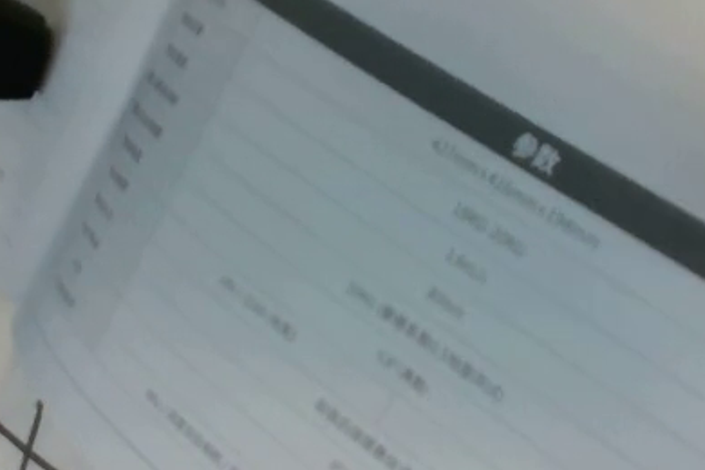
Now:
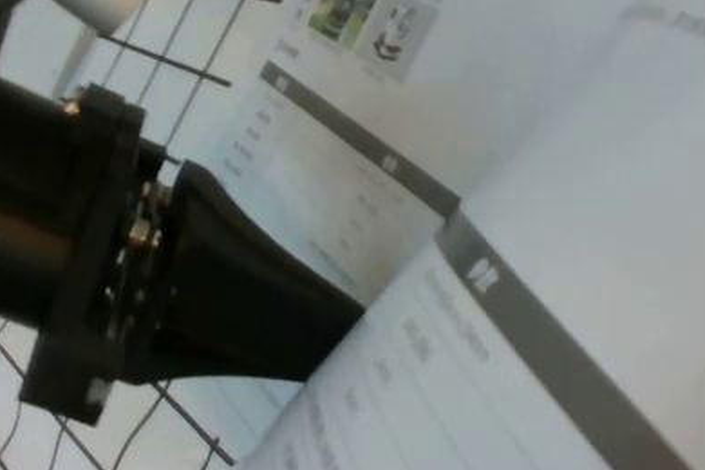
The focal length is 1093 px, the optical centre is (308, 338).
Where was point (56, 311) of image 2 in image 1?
out of view
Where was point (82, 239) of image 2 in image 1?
out of view
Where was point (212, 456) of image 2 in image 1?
out of view
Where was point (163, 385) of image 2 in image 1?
out of view
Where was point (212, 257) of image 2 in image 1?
out of view
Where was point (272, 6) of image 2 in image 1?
out of view
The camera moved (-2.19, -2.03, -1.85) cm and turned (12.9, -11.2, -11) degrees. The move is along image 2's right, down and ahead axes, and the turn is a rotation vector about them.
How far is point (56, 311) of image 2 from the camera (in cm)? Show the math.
Same point in image 1: out of view, so can't triangulate
Estimated depth ≈ 26.3 cm
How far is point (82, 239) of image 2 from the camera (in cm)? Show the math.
Same point in image 1: out of view, so can't triangulate
Estimated depth ≈ 27.3 cm
